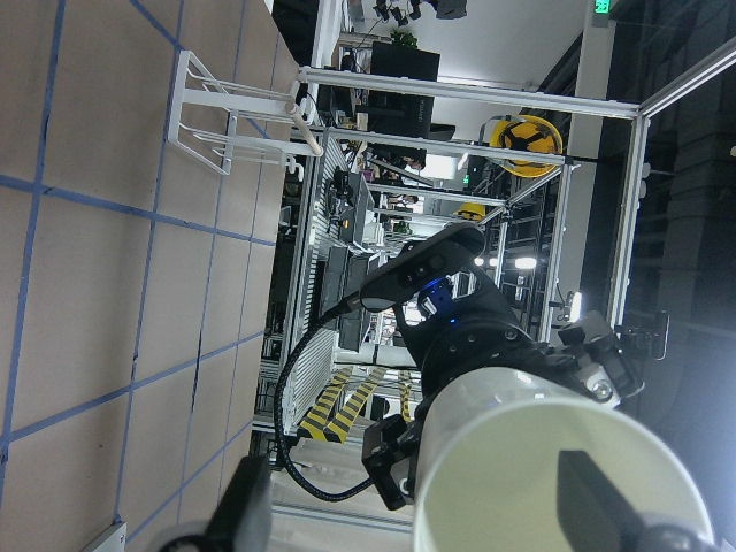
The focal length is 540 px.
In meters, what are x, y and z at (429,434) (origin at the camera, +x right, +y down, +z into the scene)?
(0.023, 0.069, 0.234)

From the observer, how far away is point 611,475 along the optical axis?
0.19 metres

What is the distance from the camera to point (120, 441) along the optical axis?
732 mm

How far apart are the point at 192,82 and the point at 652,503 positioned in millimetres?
831

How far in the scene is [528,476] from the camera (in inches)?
7.87

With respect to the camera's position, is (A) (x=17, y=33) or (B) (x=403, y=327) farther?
(A) (x=17, y=33)

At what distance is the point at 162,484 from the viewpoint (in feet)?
2.94

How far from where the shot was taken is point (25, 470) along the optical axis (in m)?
0.54

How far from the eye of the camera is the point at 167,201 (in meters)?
0.79

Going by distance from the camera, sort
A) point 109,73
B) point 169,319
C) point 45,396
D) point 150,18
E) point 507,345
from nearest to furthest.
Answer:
point 507,345
point 45,396
point 109,73
point 150,18
point 169,319

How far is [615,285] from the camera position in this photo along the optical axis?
56.87 inches

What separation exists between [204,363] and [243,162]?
40.9 centimetres

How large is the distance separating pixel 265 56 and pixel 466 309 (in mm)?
996

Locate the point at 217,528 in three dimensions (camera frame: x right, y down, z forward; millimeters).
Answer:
(-34, 54, 115)

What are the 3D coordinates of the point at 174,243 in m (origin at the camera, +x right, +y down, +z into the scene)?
(-0.313, -0.050, 0.828)

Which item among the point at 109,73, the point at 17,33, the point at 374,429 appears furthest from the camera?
the point at 109,73

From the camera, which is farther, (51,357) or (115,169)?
(115,169)

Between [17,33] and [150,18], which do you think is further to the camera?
[150,18]

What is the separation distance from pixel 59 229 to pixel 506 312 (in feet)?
1.52

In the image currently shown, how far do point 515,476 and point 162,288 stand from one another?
2.353 feet

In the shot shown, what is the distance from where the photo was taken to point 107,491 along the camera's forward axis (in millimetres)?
711

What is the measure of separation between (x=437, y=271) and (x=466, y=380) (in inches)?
4.02

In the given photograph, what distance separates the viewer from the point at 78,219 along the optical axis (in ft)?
1.90
